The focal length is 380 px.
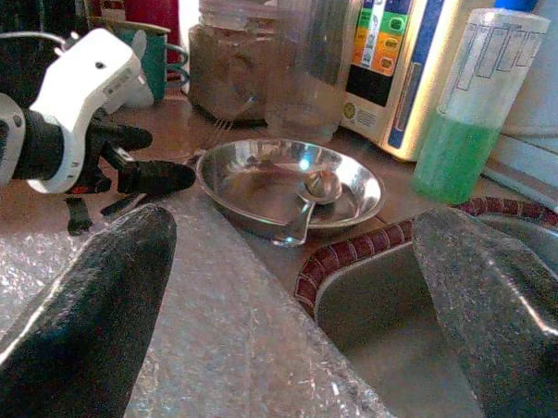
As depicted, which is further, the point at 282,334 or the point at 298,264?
the point at 298,264

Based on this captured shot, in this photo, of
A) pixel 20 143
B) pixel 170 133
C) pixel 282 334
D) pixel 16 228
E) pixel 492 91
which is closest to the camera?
pixel 282 334

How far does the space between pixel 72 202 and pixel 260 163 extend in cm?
17.2

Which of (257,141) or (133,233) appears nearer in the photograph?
(133,233)

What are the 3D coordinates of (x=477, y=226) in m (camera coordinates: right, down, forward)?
(0.044, 0.004, 0.083)

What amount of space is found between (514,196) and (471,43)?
18.1cm

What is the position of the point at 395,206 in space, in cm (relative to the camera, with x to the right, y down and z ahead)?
(11.2, -0.2, 35.7)

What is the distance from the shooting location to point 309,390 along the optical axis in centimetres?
16.5

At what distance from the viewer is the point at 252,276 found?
0.23 metres

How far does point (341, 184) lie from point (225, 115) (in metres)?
0.20

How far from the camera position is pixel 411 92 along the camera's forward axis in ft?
1.25

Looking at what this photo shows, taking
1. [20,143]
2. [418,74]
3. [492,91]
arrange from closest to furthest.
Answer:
[20,143] < [492,91] < [418,74]

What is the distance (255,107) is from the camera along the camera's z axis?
47.1cm

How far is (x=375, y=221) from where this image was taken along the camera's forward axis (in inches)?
13.06

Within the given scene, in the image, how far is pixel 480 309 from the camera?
0.07 m

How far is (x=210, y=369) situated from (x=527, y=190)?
0.39m

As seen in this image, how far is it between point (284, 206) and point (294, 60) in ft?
0.70

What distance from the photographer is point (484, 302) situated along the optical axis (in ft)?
0.23

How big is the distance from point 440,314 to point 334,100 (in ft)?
1.31

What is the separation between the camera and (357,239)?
304 millimetres

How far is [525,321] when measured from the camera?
6.1 centimetres

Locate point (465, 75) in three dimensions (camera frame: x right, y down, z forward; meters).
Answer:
(0.164, -0.118, 0.326)
